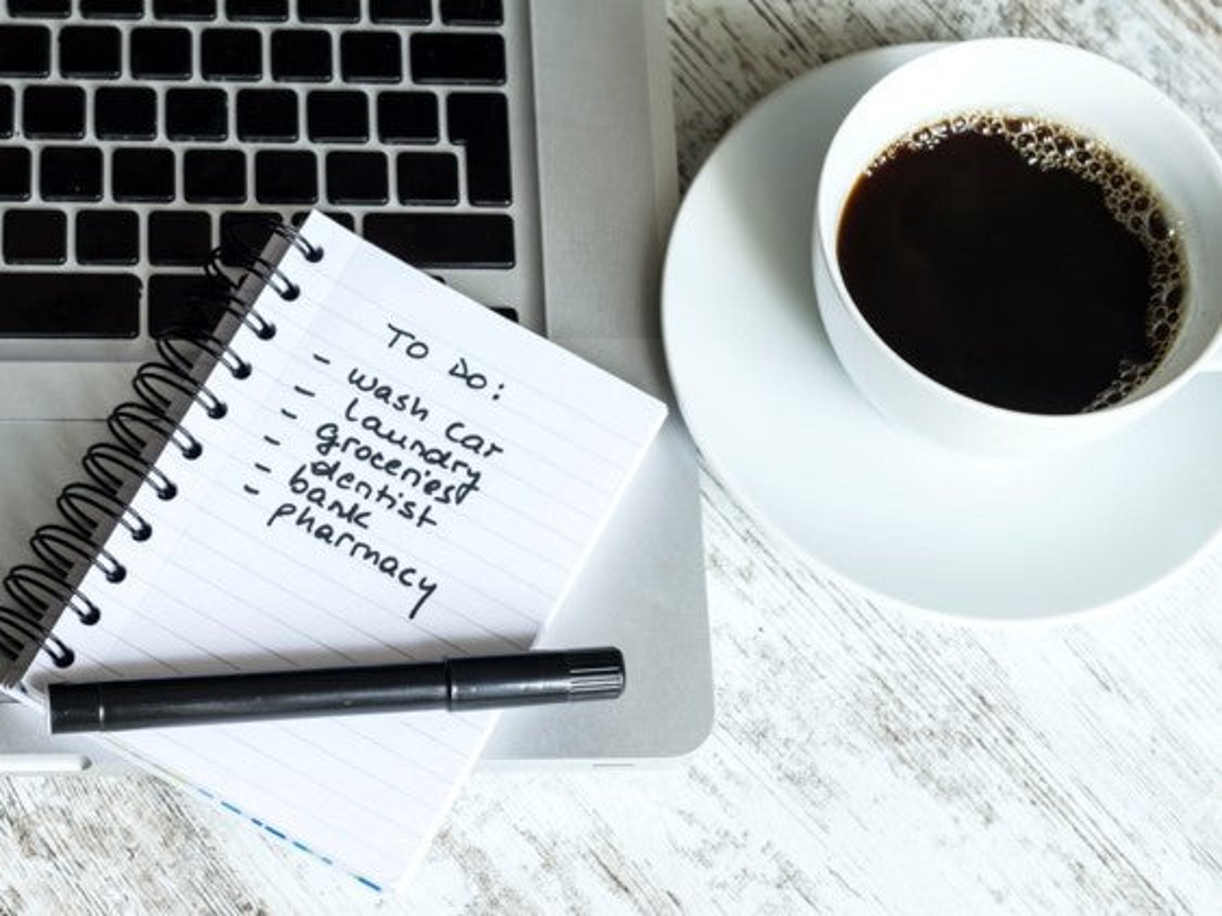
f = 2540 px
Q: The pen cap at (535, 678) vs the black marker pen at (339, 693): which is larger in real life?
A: The black marker pen comes out bigger.
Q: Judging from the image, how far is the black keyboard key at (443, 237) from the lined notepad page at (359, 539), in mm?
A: About 87 mm apart.
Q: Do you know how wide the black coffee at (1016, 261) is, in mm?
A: Looks like 89 mm.
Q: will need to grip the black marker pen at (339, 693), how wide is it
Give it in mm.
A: About 10 mm, judging by the image.
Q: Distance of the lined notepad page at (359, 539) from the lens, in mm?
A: The camera is 633 mm from the lined notepad page at (359, 539).
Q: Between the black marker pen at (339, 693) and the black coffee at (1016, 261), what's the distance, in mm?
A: Close to 204 mm.
